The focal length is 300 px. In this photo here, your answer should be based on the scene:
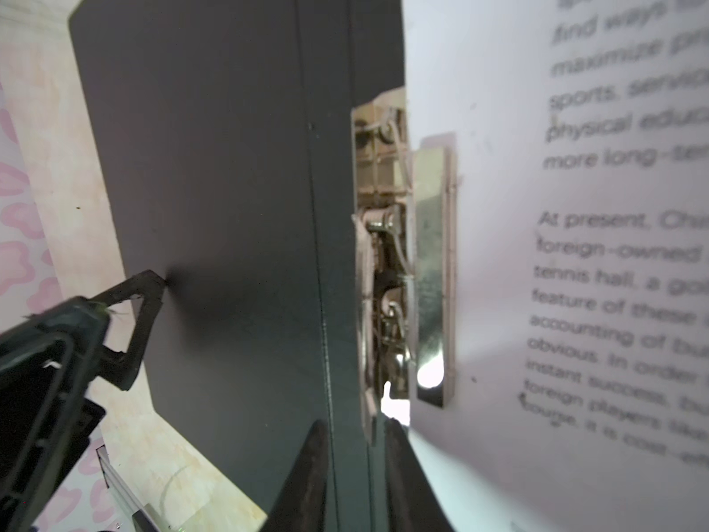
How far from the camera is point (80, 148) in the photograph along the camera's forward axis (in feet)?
0.88

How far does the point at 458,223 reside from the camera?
0.08 meters

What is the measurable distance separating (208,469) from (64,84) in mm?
329

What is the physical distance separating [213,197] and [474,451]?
0.469 feet

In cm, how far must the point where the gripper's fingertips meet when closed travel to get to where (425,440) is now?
2.5

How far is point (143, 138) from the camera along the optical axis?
0.18m

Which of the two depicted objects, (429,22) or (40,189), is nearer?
(429,22)

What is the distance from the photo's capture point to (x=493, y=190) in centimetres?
7.1

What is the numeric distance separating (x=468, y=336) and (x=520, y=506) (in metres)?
0.05

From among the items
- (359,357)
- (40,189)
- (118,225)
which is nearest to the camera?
(359,357)

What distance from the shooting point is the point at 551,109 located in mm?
62

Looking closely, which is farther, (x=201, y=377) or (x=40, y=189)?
(x=40, y=189)

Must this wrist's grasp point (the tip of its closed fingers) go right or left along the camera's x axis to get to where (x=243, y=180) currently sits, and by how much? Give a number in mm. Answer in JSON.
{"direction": "left", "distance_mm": 46}

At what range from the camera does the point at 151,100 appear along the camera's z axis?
0.534ft

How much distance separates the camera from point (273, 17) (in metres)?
0.10

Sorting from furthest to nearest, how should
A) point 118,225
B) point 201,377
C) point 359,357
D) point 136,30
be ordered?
point 118,225 → point 201,377 → point 136,30 → point 359,357

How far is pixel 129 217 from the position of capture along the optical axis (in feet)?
0.73

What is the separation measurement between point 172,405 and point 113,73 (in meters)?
0.23

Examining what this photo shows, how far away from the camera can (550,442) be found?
7.5 cm

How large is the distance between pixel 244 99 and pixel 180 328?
0.513 feet

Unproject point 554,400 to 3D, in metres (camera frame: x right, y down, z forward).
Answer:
(0.049, 0.031, 0.073)

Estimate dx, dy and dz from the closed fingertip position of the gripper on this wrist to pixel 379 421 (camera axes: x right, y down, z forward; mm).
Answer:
(11, 2, 12)

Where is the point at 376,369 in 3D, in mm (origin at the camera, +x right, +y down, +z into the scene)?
(8, 33, 102)

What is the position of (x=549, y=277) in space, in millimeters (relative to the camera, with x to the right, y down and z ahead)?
(45, 2, 68)

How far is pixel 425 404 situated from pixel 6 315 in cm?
71.2

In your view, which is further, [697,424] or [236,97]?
[236,97]

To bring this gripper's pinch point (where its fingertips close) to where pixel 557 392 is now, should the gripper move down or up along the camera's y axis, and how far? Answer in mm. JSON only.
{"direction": "up", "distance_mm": 22}
